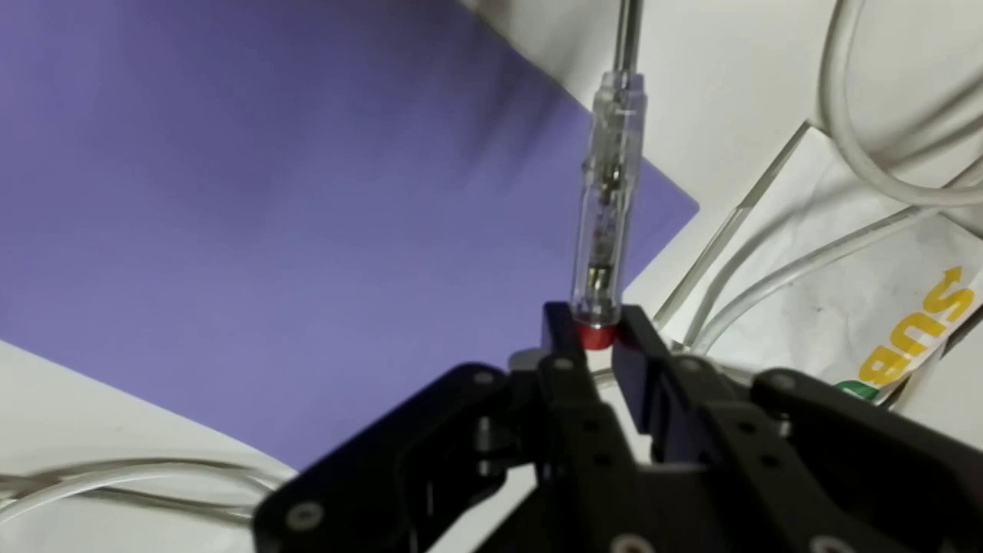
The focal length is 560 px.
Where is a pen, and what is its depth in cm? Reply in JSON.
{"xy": [605, 207], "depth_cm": 15.8}
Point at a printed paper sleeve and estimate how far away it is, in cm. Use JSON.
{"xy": [859, 299], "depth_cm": 30.1}
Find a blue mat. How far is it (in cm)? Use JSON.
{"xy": [253, 231], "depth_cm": 26.5}
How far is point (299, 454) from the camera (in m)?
0.329
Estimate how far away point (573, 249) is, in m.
0.287
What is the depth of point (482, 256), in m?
0.284
